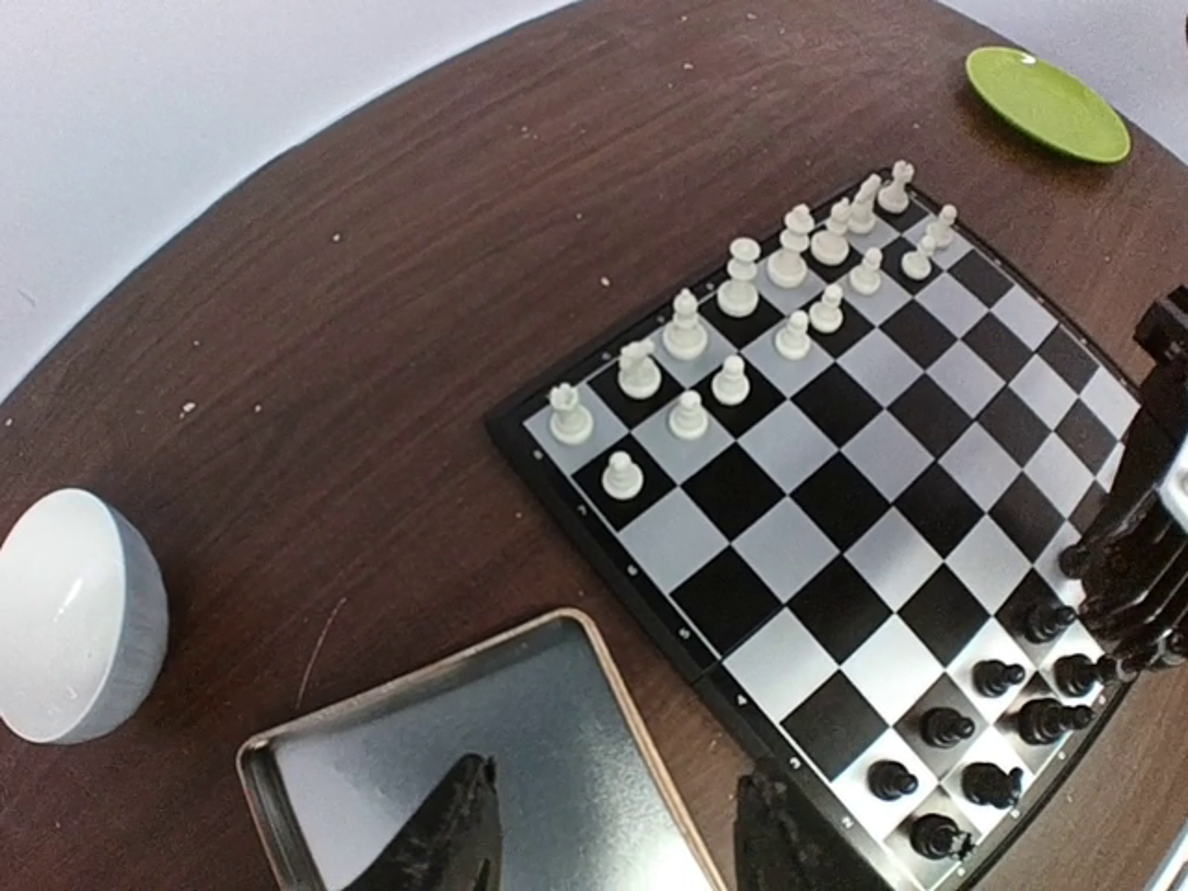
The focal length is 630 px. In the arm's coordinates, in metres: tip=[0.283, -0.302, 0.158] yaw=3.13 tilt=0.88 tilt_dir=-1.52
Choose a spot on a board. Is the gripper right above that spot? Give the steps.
Board: at (851, 542)
Going straight down, the gripper lands at: (640, 766)
Offset right in the image: about 0.085 m
Offset up in the image: about 0.083 m
Image right, in the arm's axes = (cos(yaw), sin(yaw)) = (cos(3.13), sin(3.13)) = (-1.000, 0.012)
Image up, in the arm's axes = (-sin(yaw), cos(yaw)) = (-0.012, -1.000)
Move = offset right * image right + offset up * image up = 0.085 * (-1.000, 0.012) + 0.083 * (-0.012, -1.000) = (-0.086, -0.082) m
Goal = tip + move = (0.283, -0.302) + (-0.086, -0.082) = (0.197, -0.384) m
Distance to move = sqrt((-0.086)^2 + (-0.082)^2) = 0.119 m
Lined up (within 0.02 m)? 0.119 >= 0.02, so no
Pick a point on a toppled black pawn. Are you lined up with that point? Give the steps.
Toppled black pawn: at (888, 778)
Going straight down, the gripper lands at: (640, 766)
Offset right in the image: about 0.091 m
Offset up in the image: about -0.011 m
Image right, in the arm's axes = (cos(yaw), sin(yaw)) = (cos(3.13), sin(3.13)) = (-1.000, 0.012)
Image up, in the arm's axes = (-sin(yaw), cos(yaw)) = (-0.012, -1.000)
Move = offset right * image right + offset up * image up = 0.091 * (-1.000, 0.012) + (-0.011) * (-0.012, -1.000) = (-0.091, 0.012) m
Goal = tip + move = (0.283, -0.302) + (-0.091, 0.012) = (0.192, -0.290) m
Distance to move = sqrt((-0.091)^2 + 0.012^2) = 0.092 m
Lined up (within 0.02 m)? 0.092 >= 0.02, so no
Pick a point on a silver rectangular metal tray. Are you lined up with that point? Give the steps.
Silver rectangular metal tray: at (533, 700)
Going straight down, the gripper lands at: (640, 766)
Offset right in the image: about -0.042 m
Offset up in the image: about 0.026 m
Image right, in the arm's axes = (cos(yaw), sin(yaw)) = (cos(3.13), sin(3.13)) = (-1.000, 0.012)
Image up, in the arm's axes = (-sin(yaw), cos(yaw)) = (-0.012, -1.000)
Move = offset right * image right + offset up * image up = -0.042 * (-1.000, 0.012) + 0.026 * (-0.012, -1.000) = (0.042, -0.027) m
Goal = tip + move = (0.283, -0.302) + (0.042, -0.027) = (0.325, -0.329) m
Distance to move = sqrt(0.042^2 + (-0.027)^2) = 0.050 m
Lined up (within 0.02 m)? 0.050 >= 0.02, so no
